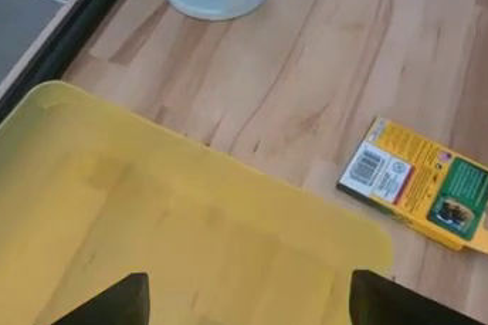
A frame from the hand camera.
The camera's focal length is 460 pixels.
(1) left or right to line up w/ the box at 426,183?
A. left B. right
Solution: B
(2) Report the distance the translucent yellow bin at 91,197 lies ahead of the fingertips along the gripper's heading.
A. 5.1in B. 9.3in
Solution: B
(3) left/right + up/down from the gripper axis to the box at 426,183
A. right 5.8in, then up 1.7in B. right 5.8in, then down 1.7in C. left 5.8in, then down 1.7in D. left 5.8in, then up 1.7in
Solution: B
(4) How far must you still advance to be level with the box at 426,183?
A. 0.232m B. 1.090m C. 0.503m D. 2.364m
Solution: A
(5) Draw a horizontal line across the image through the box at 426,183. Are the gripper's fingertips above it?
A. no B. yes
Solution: A
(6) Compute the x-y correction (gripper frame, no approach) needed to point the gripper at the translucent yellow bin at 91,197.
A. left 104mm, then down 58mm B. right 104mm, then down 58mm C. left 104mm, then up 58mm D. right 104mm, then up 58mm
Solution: A
